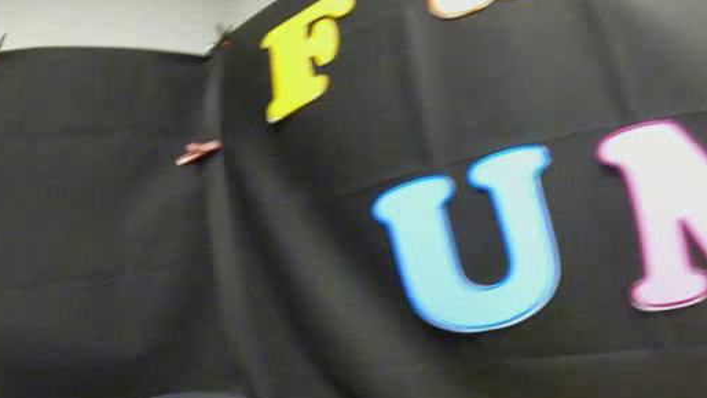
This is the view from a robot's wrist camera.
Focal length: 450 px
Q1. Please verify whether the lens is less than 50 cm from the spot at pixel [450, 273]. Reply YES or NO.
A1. NO

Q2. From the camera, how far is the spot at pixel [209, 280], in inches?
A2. Close to 42.5 in.

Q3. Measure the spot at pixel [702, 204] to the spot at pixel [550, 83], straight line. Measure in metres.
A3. Approximately 0.336 m.

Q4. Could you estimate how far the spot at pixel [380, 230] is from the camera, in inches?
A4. It's roughly 33.1 in from the lens.

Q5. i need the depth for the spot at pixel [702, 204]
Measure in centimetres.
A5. That's 49.7 cm.

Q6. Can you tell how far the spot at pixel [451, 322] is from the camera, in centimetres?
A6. The camera is 72.3 cm from the spot at pixel [451, 322].

